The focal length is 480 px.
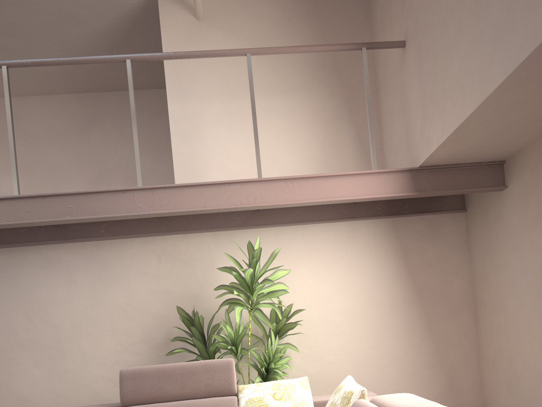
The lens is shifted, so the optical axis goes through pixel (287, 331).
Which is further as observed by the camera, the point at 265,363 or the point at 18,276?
the point at 18,276

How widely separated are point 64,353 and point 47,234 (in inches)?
40.5

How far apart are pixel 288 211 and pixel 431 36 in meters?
1.69

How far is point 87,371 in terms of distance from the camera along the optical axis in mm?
4135

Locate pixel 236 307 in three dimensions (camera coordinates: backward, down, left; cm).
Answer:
(-353, -18, 37)

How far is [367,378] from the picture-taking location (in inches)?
170

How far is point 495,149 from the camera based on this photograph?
11.1 feet

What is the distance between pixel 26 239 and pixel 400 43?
3.41m

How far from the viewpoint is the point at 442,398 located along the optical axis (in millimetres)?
4364

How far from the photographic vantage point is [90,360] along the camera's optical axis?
414 cm

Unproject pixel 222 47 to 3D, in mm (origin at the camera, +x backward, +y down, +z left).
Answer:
(-4337, -2568, 585)

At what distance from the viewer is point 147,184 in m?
5.97

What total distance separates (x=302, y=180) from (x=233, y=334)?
125cm

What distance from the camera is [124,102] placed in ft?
19.6

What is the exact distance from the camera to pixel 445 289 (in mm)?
4374

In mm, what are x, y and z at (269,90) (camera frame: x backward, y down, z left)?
(-4366, -2190, 160)

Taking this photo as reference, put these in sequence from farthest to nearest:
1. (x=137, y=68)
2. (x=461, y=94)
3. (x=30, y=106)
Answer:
(x=30, y=106) > (x=137, y=68) > (x=461, y=94)

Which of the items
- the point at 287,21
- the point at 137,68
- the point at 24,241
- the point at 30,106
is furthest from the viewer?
the point at 30,106

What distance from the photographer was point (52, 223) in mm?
3453

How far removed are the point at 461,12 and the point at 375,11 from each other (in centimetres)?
187

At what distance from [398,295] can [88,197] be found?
2.67 metres

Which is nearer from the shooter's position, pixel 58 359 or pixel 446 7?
pixel 446 7

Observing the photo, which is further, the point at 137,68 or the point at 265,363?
the point at 137,68
